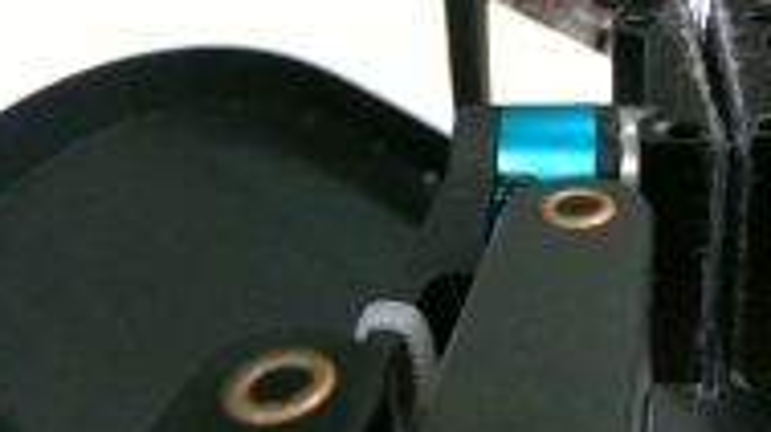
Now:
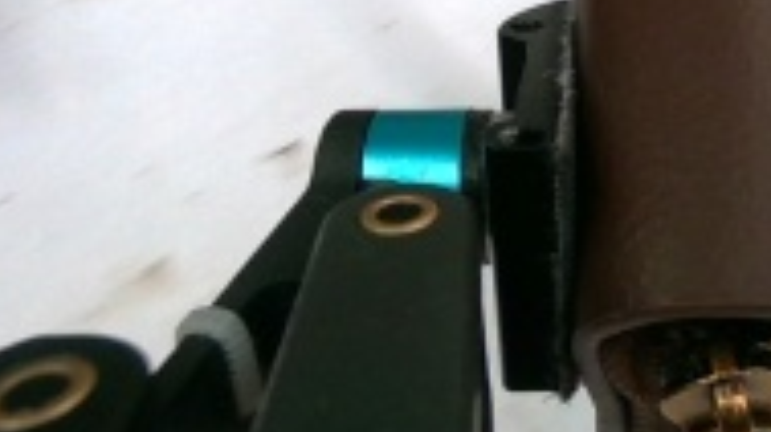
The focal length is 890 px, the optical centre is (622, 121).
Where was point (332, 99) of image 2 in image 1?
out of view
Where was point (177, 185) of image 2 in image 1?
out of view
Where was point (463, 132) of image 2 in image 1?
on the gripper
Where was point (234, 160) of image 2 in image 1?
out of view
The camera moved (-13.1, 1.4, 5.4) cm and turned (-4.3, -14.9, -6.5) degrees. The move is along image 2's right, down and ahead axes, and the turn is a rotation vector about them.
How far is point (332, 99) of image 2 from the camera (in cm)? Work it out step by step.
Match in image 1: out of view, so can't triangulate
Estimated depth ~ 28.5 cm
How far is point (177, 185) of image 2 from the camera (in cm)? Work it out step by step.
Match in image 1: out of view, so can't triangulate
Estimated depth ~ 26.6 cm
